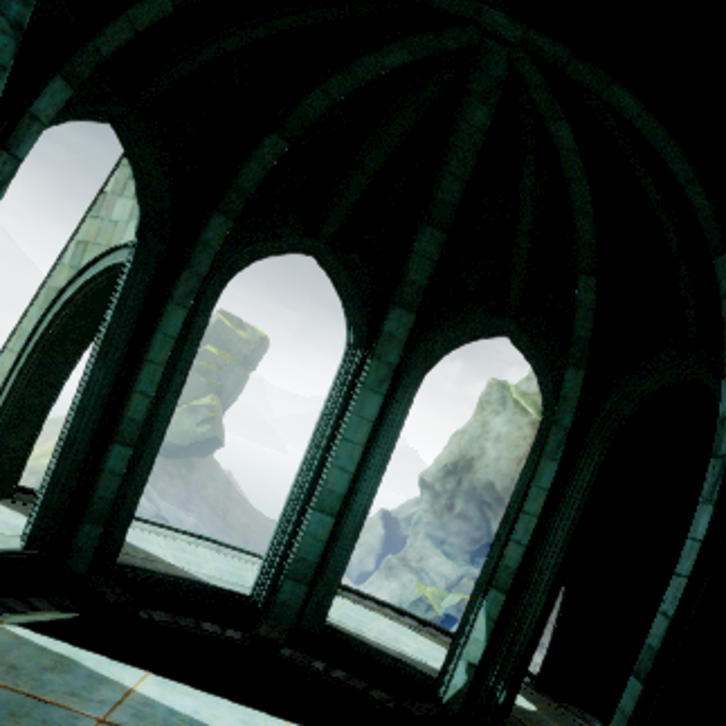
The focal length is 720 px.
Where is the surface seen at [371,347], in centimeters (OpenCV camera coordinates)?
(19, -15, 1181)

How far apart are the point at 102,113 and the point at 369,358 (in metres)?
4.71

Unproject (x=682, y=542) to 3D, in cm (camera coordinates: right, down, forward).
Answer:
(592, 333, 1241)

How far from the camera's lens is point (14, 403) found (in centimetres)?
1259

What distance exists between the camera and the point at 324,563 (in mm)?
11559

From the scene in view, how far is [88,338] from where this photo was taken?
41.2ft

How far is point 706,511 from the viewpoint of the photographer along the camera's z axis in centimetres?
729

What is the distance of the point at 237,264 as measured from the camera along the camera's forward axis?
1156cm

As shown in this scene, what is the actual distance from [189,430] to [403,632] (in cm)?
6598

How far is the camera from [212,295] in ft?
37.6

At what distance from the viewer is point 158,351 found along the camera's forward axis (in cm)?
1070

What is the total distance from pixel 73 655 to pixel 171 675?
7.39 metres

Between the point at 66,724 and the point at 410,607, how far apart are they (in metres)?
40.8

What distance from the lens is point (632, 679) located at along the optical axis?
23.8ft

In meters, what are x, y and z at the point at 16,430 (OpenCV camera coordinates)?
(-5.71, 1.27, 12.74)

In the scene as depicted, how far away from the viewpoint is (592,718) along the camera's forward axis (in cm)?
1202

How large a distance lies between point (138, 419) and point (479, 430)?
48.9 m
